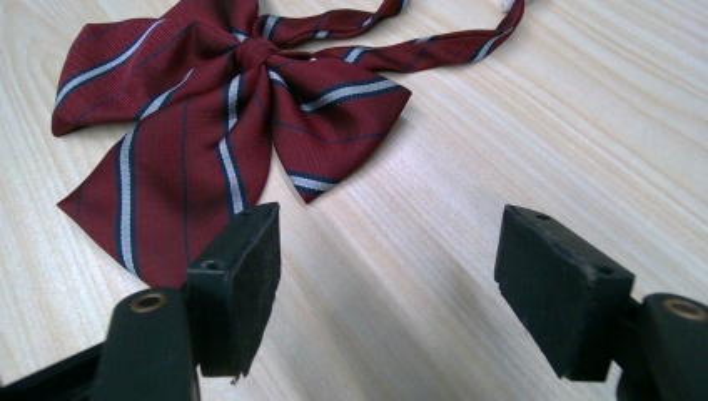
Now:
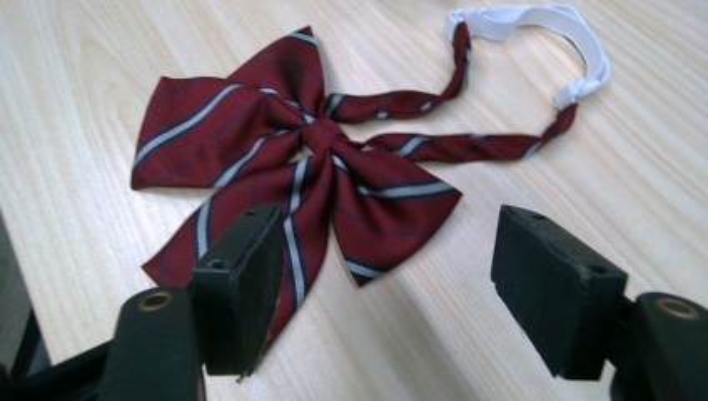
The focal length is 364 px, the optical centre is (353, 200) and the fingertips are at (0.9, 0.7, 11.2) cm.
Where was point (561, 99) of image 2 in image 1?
[509, 2]
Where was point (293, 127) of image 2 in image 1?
[225, 50]
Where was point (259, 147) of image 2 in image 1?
[190, 75]
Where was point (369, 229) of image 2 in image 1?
[314, 140]
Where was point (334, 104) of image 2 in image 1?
[269, 26]
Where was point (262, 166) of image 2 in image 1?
[193, 91]
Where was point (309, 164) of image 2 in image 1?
[243, 81]
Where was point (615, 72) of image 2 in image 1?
out of view
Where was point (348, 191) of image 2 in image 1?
[288, 104]
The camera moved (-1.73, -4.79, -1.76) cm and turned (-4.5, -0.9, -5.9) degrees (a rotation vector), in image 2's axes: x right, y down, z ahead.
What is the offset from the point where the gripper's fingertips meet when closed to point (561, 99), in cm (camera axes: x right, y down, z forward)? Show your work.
Match in image 1: (509, 2)
Lens distortion: small
With the camera's turn undone = (509, 2) rotated by (4.5, 0.9, 5.9) degrees = (545, -20)
Disparity in y = -20 - 99 = -119 px
Pixels from centre = -20 - 200 = -220 px
Depth = (focal length * move down - pixels from centre * move ahead) / disparity = (364 * (-4.79) - (-220) * (-1.76)) / (-119) = (-1743.56 - 387.2) / (-119) = -2130.76 / (-119) = 17.9 cm
Right of the camera = (x - centre x) * depth / focal length = (561 - 353) * 17.9 / 364 = 10.2 cm
Down from the camera = (y - centre y) * depth / focal length = (99 - 200) * 17.9 / 364 = -5.0 cm
Offset = (right, down, depth) - fingertips = (10.2, -5.0, 17.9) - (0.9, 0.7, 11.2) = (9.3, -5.7, 6.7) cm
Between the fingers? no
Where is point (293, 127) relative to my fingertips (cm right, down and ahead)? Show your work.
Match in image 1: (225, 50)
Lens distortion: small
With the camera's turn undone = (225, 50) rotated by (4.5, 0.9, 5.9) degrees = (245, 4)
Disparity in y = 4 - 127 = -123 px
Pixels from centre = 4 - 200 = -196 px
Depth = (focal length * move down - pixels from centre * move ahead) / disparity = (364 * (-4.79) - (-196) * (-1.76)) / (-123) = (-1743.56 - 344.96) / (-123) = -2088.52 / (-123) = 17.0 cm
Right of the camera = (x - centre x) * depth / focal length = (293 - 353) * 17.0 / 364 = -2.8 cm
Down from the camera = (y - centre y) * depth / focal length = (127 - 200) * 17.0 / 364 = -3.4 cm
Offset = (right, down, depth) - fingertips = (-2.8, -3.4, 17.0) - (0.9, 0.7, 11.2) = (-3.7, -4.1, 5.8) cm
Between the fingers? no
